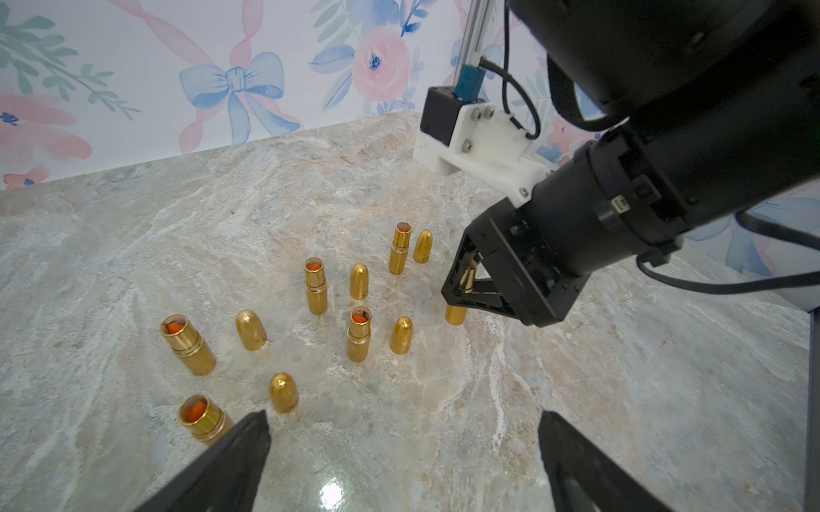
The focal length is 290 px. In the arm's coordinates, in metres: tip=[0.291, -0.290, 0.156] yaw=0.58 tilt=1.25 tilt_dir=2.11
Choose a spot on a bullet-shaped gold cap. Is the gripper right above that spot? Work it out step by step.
Bullet-shaped gold cap: pixel (283, 386)
Spot straight below the gripper: (376, 496)
Offset right in the picture ≈ -0.071 m
Offset up in the picture ≈ 0.052 m
Picture right, in the arm's axes = (cos(yaw), sin(yaw)) = (cos(0.58), sin(0.58)) = (0.836, 0.548)
Picture up, in the arm's axes = (-sin(yaw), cos(yaw)) = (-0.548, 0.836)
Move = offset right × picture right + offset up × picture up = -0.071 × (0.836, 0.548) + 0.052 × (-0.548, 0.836) = (-0.088, 0.005) m
Target = tip + move = (0.291, -0.290) + (-0.088, 0.005) = (0.203, -0.285) m
Length of the move = √((-0.088)² + 0.005²) = 0.088 m
Lined up (within 0.02 m)? 0.088 ≥ 0.02, so no
